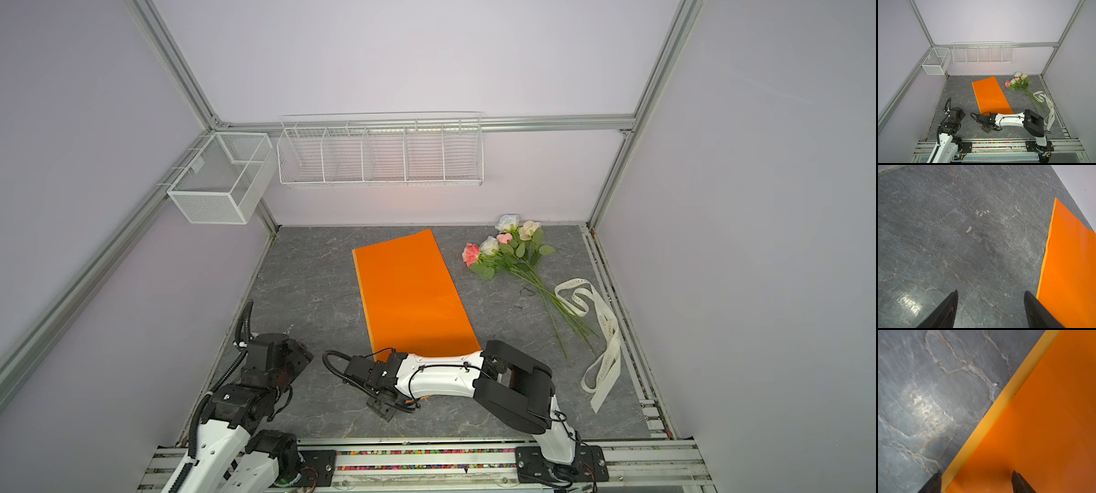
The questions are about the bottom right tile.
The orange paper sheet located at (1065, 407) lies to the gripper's right.
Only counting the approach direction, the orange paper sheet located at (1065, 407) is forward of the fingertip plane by 2.1 cm.
